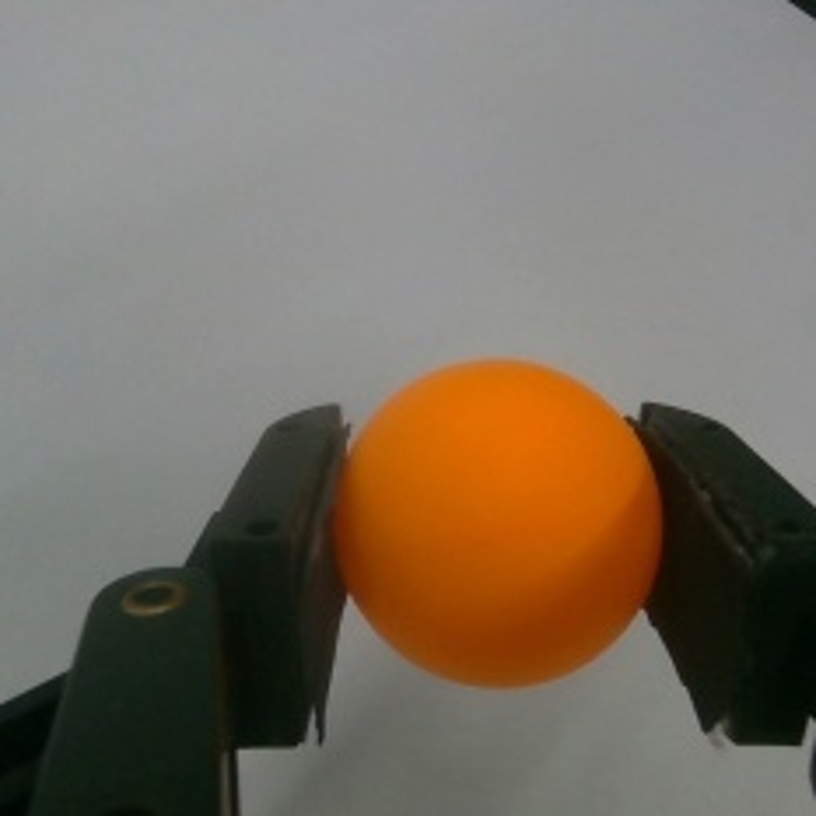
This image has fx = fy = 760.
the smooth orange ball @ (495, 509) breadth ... 3.4 centimetres
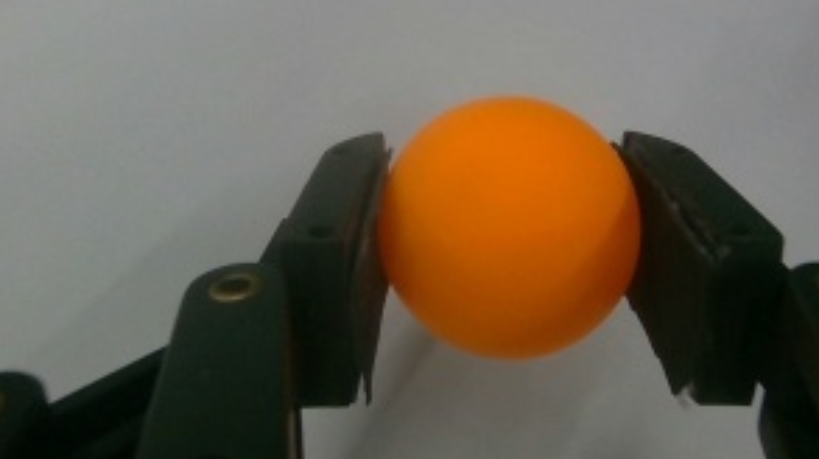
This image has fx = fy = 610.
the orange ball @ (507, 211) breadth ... 3.3 centimetres
